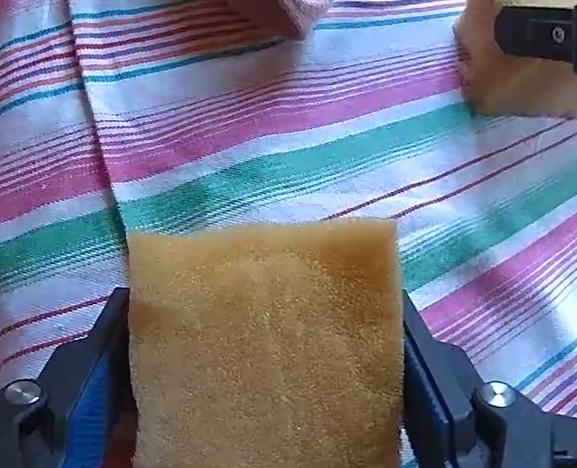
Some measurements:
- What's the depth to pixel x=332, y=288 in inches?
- From the look of it, pixel x=332, y=288 is 3.9 inches from the camera.
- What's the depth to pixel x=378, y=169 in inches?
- From the look of it, pixel x=378, y=169 is 6.4 inches from the camera.
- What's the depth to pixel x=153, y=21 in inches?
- From the look of it, pixel x=153, y=21 is 6.5 inches from the camera.
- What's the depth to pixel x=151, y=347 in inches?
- From the look of it, pixel x=151, y=347 is 3.6 inches from the camera.
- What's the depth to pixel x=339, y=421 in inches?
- From the look of it, pixel x=339, y=421 is 3.5 inches from the camera.
